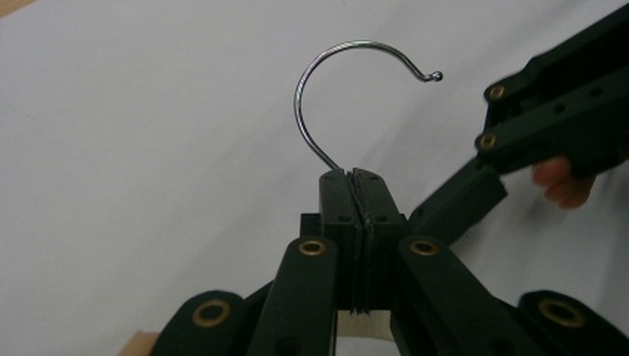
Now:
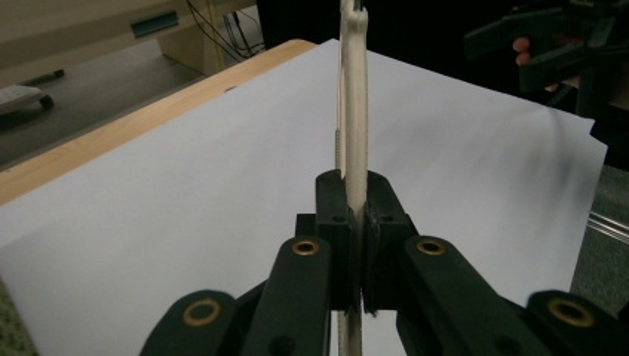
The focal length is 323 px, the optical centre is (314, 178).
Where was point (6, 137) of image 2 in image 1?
out of view
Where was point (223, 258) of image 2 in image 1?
[58, 278]
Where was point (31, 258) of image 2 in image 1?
out of view
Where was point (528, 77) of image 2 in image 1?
moved
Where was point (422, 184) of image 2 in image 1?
[441, 109]
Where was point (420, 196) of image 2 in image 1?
[438, 131]
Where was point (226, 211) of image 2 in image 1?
[81, 178]
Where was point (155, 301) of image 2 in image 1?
out of view
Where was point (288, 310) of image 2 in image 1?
on the gripper
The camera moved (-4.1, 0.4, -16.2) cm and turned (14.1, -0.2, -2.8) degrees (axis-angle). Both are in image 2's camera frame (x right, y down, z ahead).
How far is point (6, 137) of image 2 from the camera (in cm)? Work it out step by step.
Same point in image 1: out of view, so can't triangulate
Depth by eye ≈ 139.8 cm
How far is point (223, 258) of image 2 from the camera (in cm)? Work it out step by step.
Same point in image 1: (58, 278)
Lens distortion: small
Corrected for the turn = (58, 278) rotated by (-14.1, 0.2, 2.8) degrees = (24, 359)
Shift in x = 24 − 223 = -199 px
Pixels from centre = 24 − 314 = -290 px
Depth = (focal length × move right − pixels from centre × move ahead) / shift = (323 × (-4.1) − (-290) × (-16.2)) / (-199) = (-1324.3 − 4698) / (-199) = -6022.3 / (-199) = 30.3 cm
